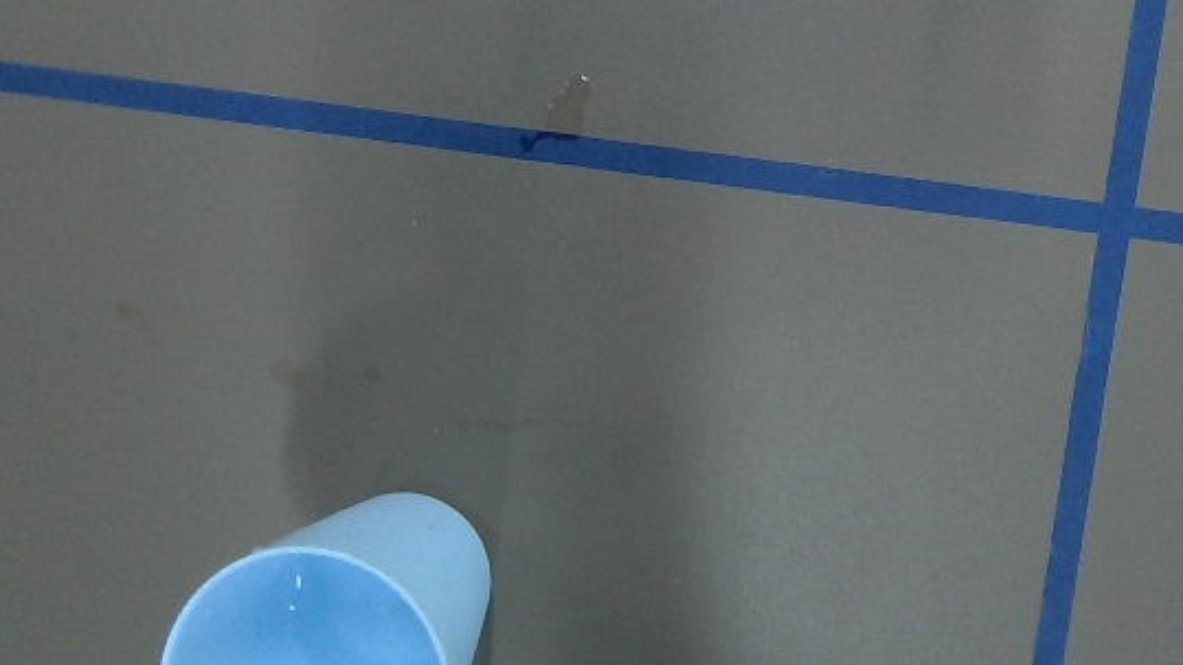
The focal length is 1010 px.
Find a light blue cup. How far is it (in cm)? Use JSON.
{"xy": [328, 644], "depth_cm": 31.1}
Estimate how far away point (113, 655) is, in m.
0.344
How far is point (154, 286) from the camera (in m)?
0.336
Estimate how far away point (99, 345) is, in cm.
33.9
